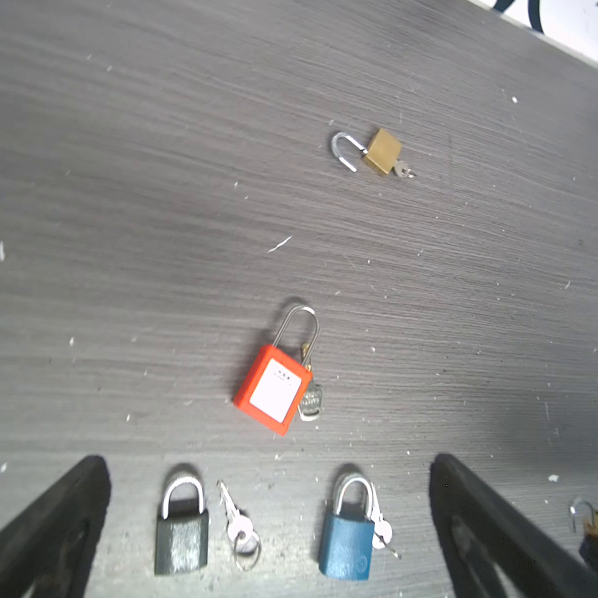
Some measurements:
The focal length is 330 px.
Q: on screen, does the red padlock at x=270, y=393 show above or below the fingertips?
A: The red padlock at x=270, y=393 appears above the fingertips in the 2D image.
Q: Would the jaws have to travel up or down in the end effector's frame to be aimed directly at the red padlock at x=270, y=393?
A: To aim directly at the red padlock at x=270, y=393, the end effector must shift, in its own frame, down.
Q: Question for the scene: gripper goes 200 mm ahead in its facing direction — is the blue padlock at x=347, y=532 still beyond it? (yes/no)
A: no
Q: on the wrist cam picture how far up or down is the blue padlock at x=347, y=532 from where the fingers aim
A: In the wrist camera image, the vertical offset of the blue padlock at x=347, y=532 from the gripper's pointing line is 162 mm down.
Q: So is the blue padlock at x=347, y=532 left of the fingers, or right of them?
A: To center on the blue padlock at x=347, y=532, the arm must translate right.
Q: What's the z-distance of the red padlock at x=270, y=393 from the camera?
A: From where the picture was taken, the red padlock at x=270, y=393 is about 228 mm away.
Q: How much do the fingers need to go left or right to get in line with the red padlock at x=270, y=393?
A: The lateral offset of the red padlock at x=270, y=393 from the gripper fingertips is 6 mm right.
